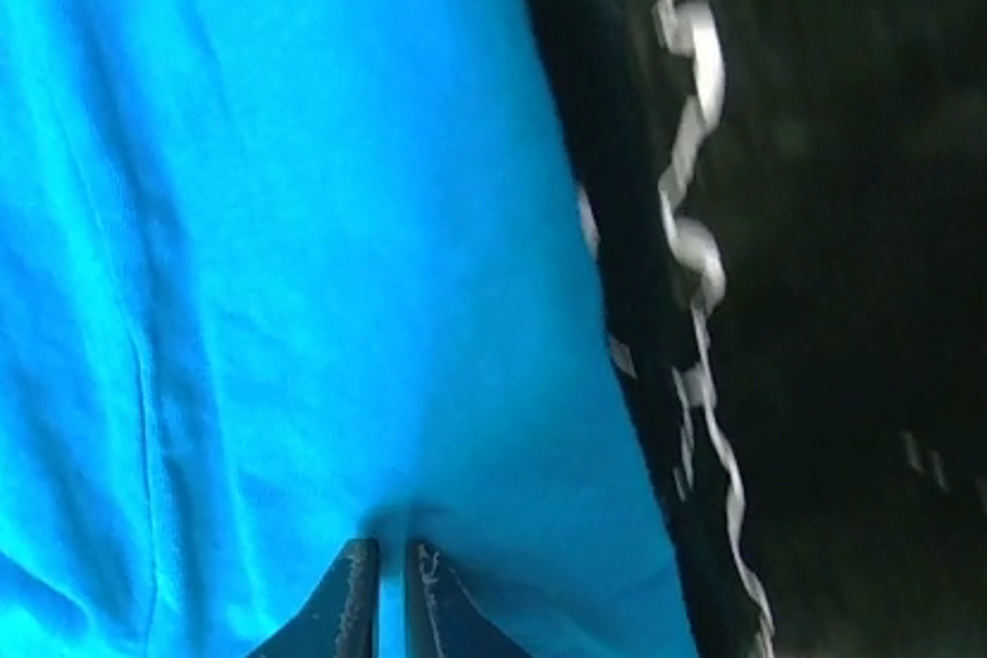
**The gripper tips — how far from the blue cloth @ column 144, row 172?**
~7.3 cm

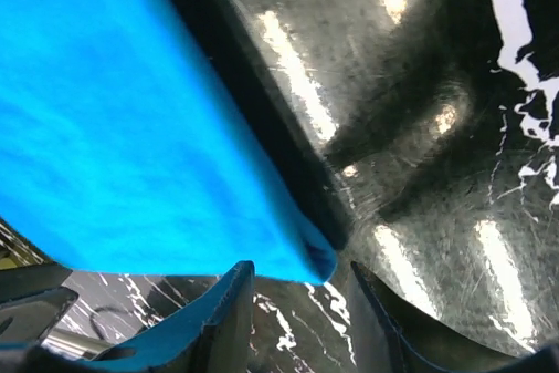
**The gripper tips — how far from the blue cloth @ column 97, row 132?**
~9.0 cm

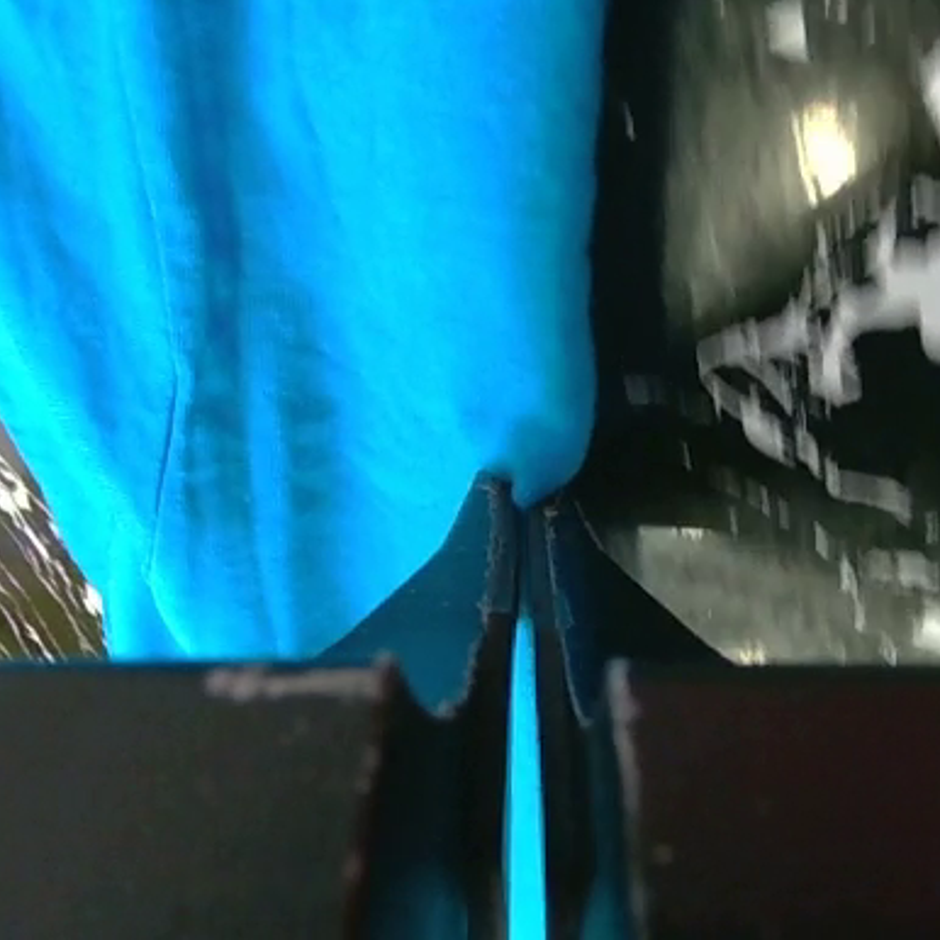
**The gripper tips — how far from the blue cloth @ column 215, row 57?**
~8.1 cm

